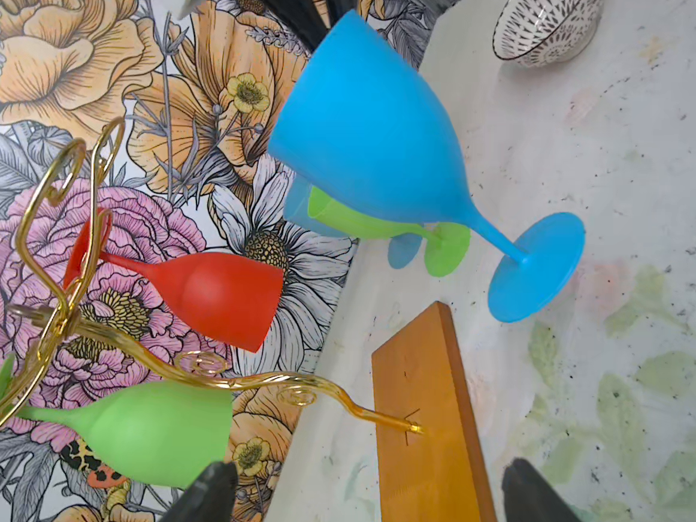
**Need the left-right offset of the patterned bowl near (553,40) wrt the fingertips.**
Right: 0.175 m

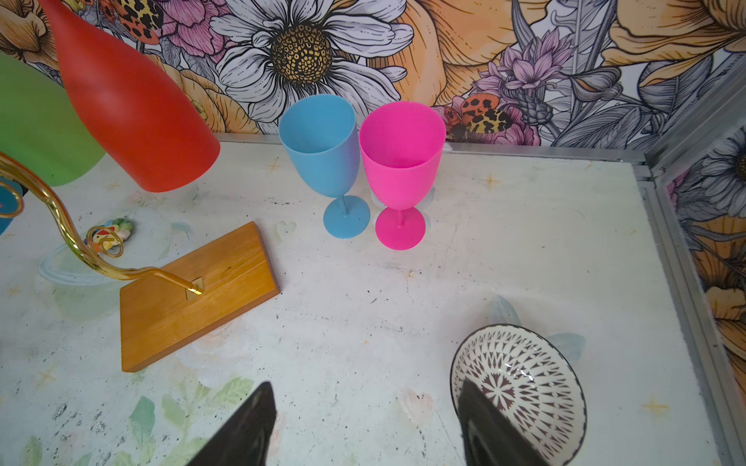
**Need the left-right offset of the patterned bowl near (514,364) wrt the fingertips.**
Right: 0.164 m

